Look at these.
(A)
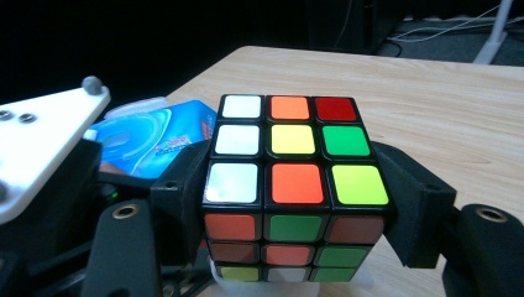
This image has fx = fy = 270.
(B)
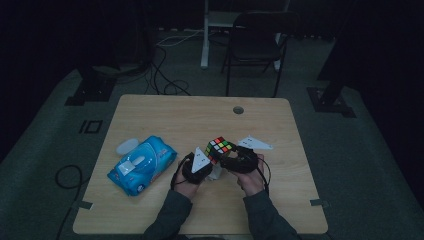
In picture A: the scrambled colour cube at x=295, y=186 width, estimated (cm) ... 5.5
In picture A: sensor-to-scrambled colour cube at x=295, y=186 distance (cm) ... 8.1
